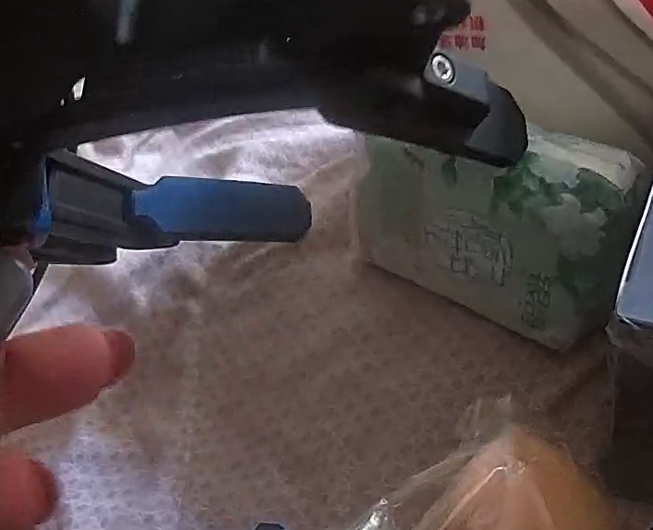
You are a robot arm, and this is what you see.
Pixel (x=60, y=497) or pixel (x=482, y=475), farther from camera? pixel (x=60, y=497)
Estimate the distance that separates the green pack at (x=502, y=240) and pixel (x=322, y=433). around 68 mm
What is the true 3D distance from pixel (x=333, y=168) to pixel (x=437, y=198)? around 84 mm
